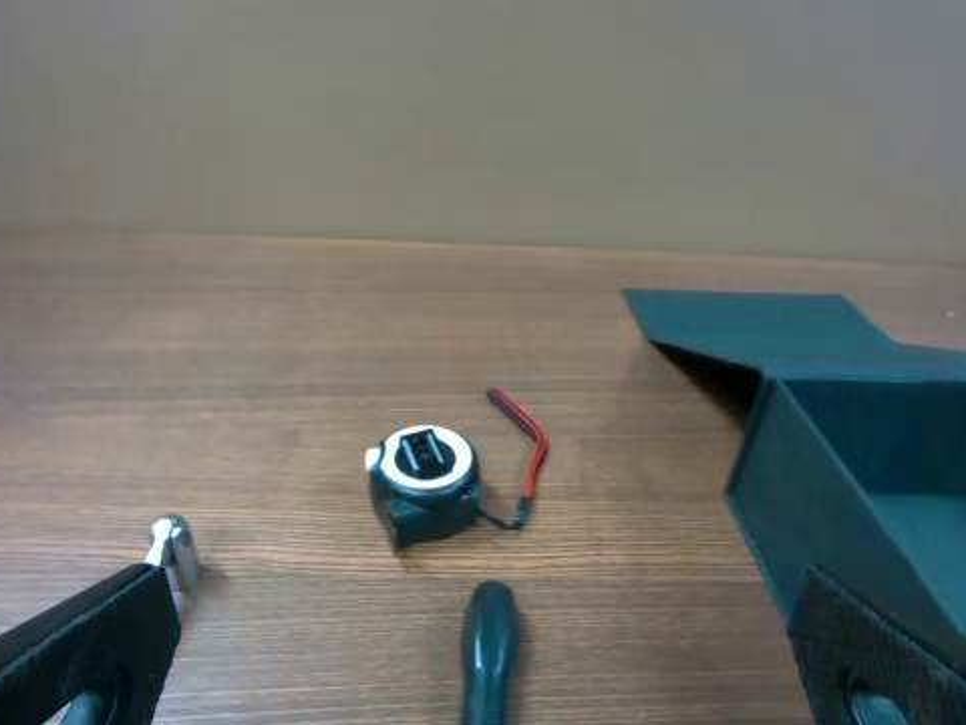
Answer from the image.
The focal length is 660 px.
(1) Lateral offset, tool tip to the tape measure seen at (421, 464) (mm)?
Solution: Left: 31 mm.
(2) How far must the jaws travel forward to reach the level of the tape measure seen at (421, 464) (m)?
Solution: 0.188 m.
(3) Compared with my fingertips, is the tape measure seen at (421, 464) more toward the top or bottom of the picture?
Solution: Top.
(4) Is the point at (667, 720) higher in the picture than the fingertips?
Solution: No.
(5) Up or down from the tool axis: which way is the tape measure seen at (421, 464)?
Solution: Down.
